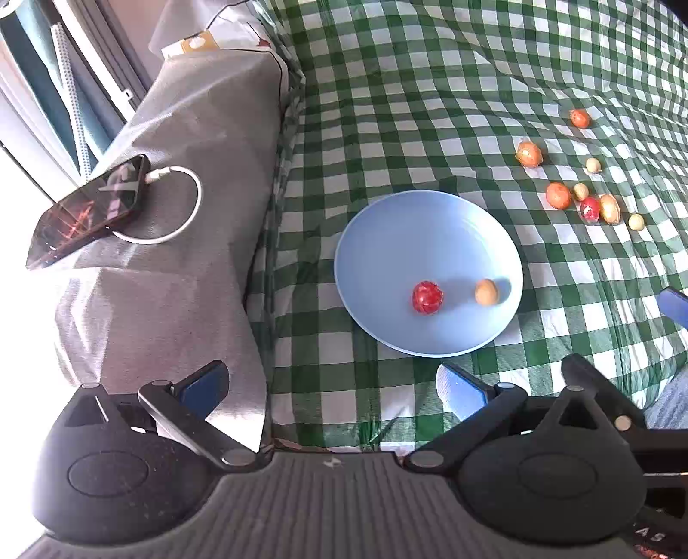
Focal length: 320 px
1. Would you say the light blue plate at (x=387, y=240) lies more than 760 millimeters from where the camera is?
No
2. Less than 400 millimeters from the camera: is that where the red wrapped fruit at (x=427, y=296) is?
Yes
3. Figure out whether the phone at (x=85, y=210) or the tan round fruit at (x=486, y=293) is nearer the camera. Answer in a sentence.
Out of the tan round fruit at (x=486, y=293) and the phone at (x=85, y=210), closest to the camera is the phone.
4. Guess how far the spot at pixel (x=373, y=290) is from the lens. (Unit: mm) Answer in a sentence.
The spot at pixel (x=373, y=290) has a depth from the camera of 321 millimeters.
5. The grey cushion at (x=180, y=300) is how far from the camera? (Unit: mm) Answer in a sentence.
The camera depth at the grey cushion at (x=180, y=300) is 216 millimeters.
